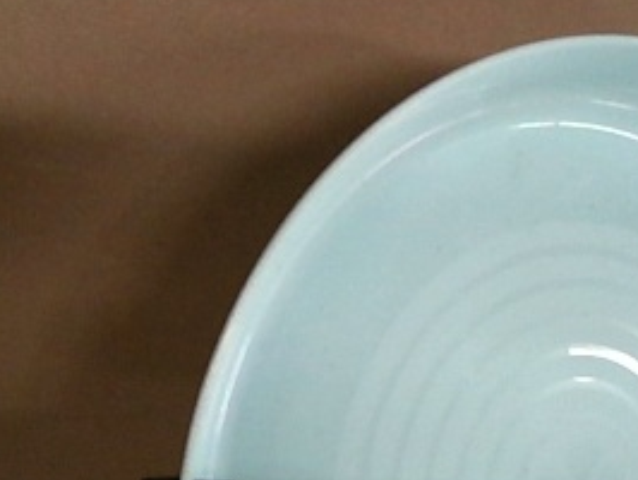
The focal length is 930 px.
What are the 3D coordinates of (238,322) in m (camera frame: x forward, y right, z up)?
(0.162, -0.014, -0.014)

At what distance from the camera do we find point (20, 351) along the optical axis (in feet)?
0.636

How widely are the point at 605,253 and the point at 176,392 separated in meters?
0.097

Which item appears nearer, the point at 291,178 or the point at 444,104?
the point at 444,104

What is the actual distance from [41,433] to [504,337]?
0.329 feet

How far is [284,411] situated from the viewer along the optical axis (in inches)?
6.80

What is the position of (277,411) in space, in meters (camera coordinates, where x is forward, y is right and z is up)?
(0.172, -0.008, -0.031)

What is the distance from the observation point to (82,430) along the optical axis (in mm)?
203

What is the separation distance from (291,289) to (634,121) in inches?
3.03

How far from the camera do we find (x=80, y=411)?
0.201 metres

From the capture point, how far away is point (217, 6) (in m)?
0.192

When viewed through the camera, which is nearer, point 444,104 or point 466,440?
point 444,104

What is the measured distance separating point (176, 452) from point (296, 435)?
4.9 cm

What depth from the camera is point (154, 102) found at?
19.2 cm

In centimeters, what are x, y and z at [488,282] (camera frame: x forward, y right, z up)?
(18.6, 3.3, -0.8)

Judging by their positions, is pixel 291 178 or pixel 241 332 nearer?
pixel 241 332

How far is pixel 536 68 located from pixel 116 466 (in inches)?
4.87

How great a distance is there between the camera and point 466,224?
0.595 ft

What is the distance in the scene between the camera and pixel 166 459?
0.695 feet

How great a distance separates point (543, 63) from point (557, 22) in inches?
2.38

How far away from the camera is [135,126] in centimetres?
19.2
